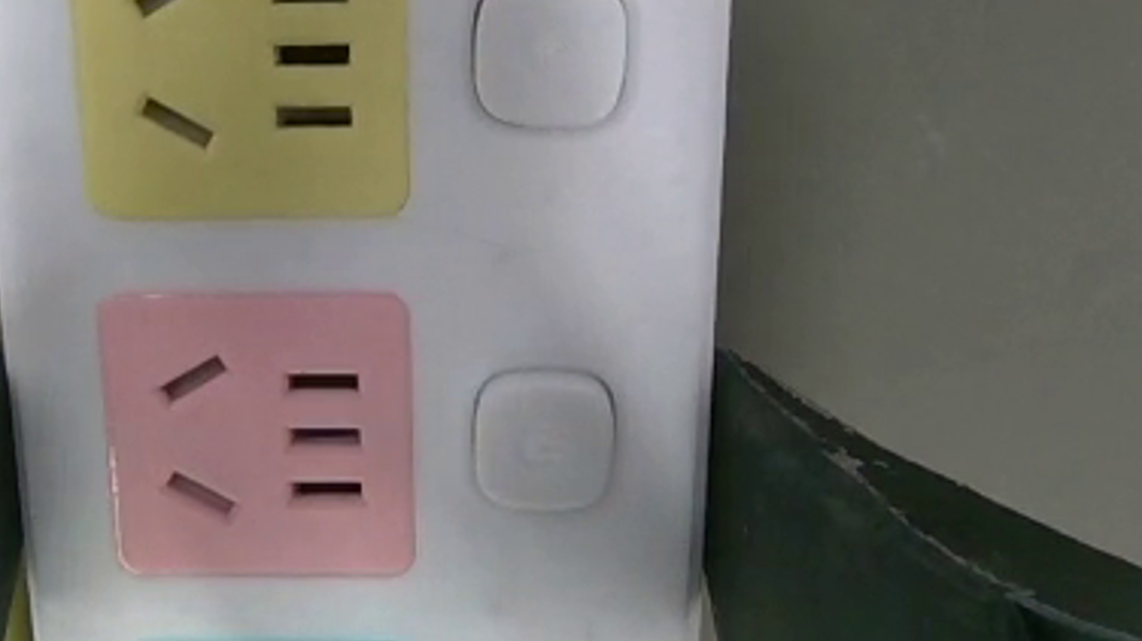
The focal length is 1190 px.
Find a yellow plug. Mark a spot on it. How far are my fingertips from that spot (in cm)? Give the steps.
Where the fingertips would meet: pixel (367, 375), depth ≈ 14.9 cm
Yellow plug: pixel (238, 7), depth ≈ 12.0 cm
Forward = object depth - fingertip depth = 12.0 - 14.9 = -2.9 cm
Right of the fingertips ≈ -1.2 cm
Down from the fingertips ≈ -4.1 cm
Straight-line distance = √(forward² + right² + down²) = √((-2.9)² + (-1.2)² + (-4.1)²) = 5.2 cm
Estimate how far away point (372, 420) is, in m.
0.13
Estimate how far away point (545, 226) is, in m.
0.12
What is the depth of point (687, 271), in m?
0.12
